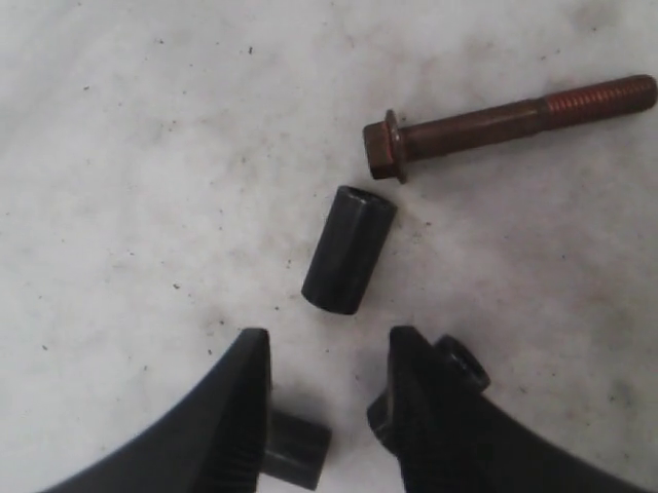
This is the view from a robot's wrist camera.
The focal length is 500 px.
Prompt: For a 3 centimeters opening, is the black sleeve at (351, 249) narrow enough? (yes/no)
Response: yes

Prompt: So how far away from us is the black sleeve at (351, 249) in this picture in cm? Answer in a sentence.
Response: The camera is 13.6 centimeters from the black sleeve at (351, 249).

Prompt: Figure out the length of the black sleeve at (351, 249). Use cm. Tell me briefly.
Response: About 3.5 centimeters.

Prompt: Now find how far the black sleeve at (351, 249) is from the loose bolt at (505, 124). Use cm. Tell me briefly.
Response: roughly 5.2 centimeters

